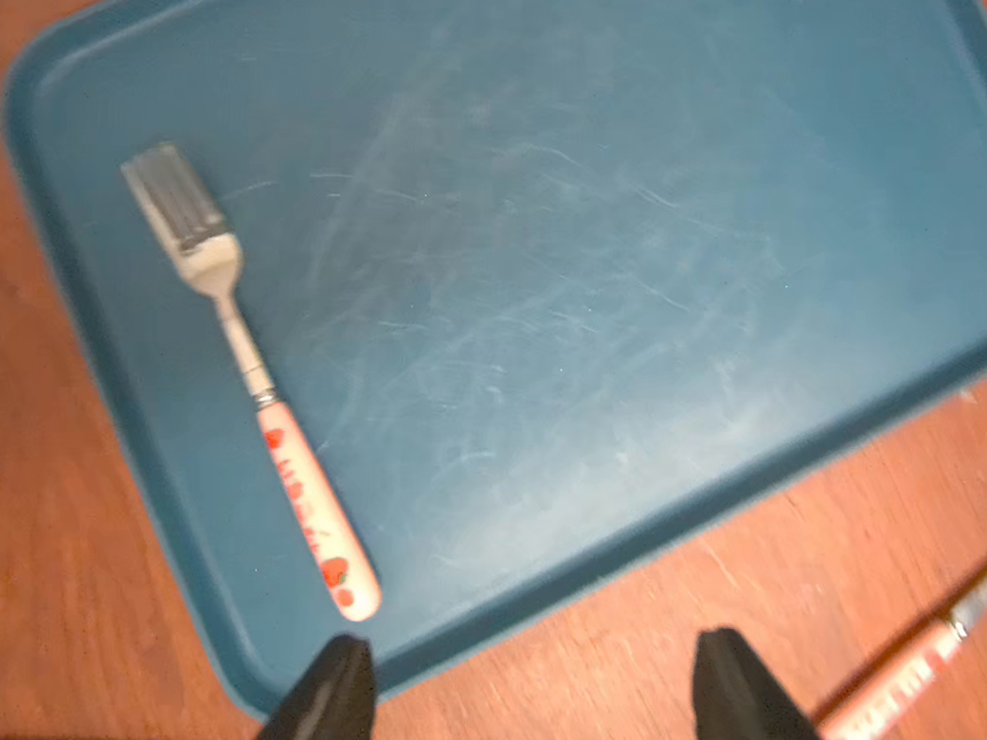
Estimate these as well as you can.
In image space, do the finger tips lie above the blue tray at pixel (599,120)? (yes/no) no
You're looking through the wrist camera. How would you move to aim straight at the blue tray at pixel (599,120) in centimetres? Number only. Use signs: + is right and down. [+2.4, -2.6]
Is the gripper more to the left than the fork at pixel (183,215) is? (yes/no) no
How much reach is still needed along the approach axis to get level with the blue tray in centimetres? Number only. 20.2
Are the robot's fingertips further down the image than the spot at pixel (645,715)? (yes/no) no
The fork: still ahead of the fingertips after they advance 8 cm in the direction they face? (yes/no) yes
